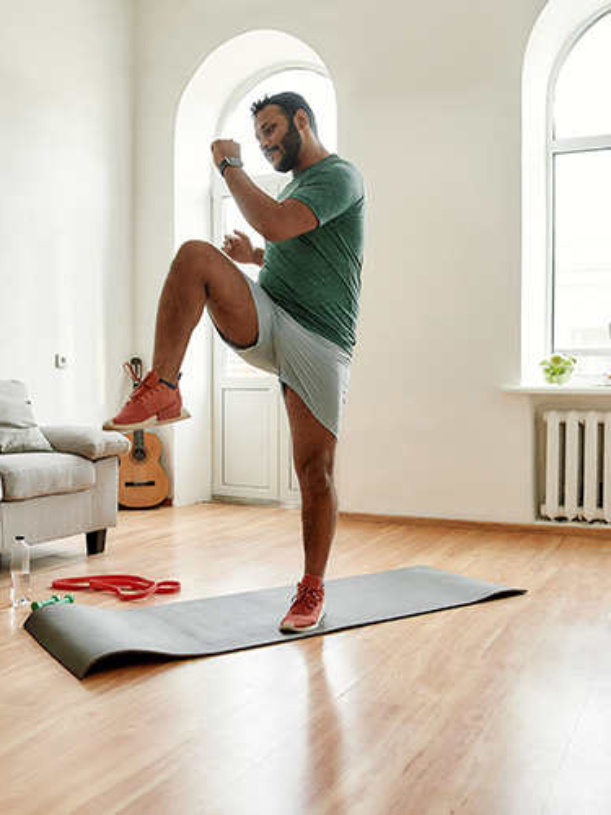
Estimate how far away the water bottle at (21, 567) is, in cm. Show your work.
Opposite edges: (20, 535), (19, 607)
Physical span ≈ 24.8 cm
Span in the image = √((20 − 19)² + (607 − 535)²) = 72 px
Focal length ≈ 840 px
Depth = focal length × physical span / span in the image = 840 × 24.8 / 72 = 289.3 cm
